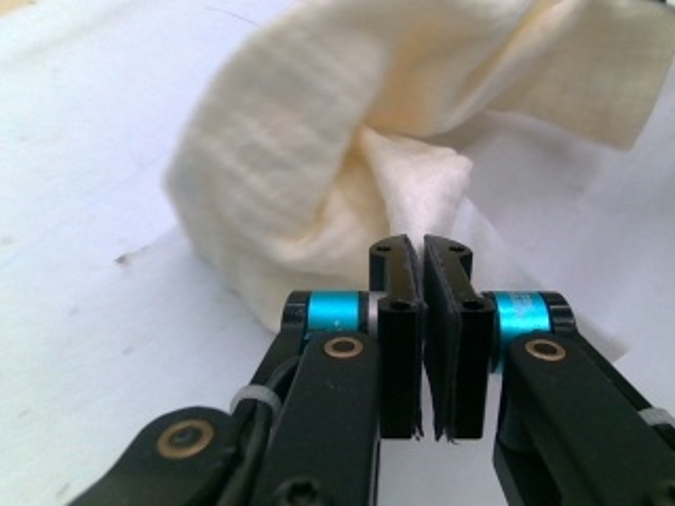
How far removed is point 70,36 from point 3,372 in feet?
0.780

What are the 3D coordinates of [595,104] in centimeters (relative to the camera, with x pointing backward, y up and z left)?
(-18.9, 6.4, -11.2)

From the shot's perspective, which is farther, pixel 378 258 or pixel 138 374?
pixel 138 374

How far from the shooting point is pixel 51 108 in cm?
26.9

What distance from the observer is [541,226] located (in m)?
0.196

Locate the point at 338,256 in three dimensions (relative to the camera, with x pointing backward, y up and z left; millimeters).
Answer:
(-142, -1, -1)

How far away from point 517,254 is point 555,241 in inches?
0.75

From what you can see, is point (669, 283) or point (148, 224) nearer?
point (669, 283)

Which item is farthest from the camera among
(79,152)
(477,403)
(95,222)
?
(79,152)

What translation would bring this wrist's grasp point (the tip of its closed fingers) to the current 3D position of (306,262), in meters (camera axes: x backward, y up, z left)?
(-0.034, 0.004, 0.028)

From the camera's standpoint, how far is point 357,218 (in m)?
0.144

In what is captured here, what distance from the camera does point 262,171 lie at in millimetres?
137

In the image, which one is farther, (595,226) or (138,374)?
(595,226)

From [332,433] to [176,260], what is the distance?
16.3 centimetres

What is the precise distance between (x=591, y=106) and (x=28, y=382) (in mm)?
250

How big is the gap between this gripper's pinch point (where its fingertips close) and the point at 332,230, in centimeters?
3.9

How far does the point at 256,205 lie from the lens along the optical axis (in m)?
0.141

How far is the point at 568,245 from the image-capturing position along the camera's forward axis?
190 mm

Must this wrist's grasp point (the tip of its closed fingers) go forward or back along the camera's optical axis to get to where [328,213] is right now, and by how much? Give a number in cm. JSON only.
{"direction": "forward", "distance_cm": 3.4}

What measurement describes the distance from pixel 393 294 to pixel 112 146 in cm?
21.6

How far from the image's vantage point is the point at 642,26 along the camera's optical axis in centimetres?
16.9

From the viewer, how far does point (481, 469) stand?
144mm

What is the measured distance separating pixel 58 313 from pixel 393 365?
16.4cm

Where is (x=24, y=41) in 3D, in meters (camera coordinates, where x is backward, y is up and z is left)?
(-0.315, 0.139, 0.205)

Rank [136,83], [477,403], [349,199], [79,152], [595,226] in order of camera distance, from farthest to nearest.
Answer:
[136,83] > [79,152] > [595,226] > [349,199] > [477,403]

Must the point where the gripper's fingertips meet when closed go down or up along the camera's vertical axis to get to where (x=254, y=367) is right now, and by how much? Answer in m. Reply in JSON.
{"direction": "down", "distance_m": 0.035}

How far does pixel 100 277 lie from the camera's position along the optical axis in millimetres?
199
